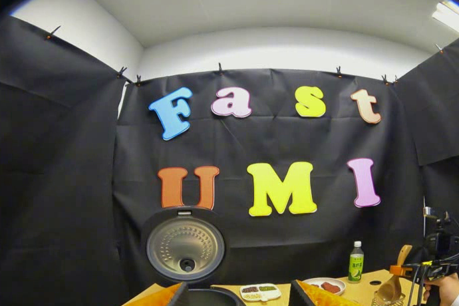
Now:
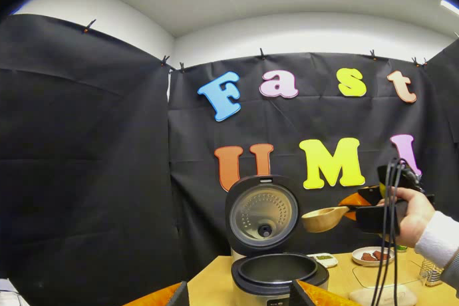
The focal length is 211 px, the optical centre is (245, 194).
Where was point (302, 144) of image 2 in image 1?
[250, 168]
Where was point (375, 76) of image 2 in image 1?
[337, 95]
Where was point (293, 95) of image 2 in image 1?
[245, 114]
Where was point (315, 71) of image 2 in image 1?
[273, 89]
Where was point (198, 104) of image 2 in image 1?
[148, 120]
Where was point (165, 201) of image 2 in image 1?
[106, 221]
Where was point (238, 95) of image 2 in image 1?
[188, 113]
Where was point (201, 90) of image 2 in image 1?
[152, 105]
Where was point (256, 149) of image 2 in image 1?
[201, 171]
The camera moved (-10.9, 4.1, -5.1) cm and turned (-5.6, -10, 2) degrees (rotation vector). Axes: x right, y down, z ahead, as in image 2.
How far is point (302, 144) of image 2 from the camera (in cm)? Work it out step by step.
In image 1: (250, 168)
Lens distortion: too large to triangulate
Depth by eye ≈ 108.2 cm
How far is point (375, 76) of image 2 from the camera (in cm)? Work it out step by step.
In image 1: (337, 95)
Lens distortion: too large to triangulate
Depth by eye ≈ 95.4 cm
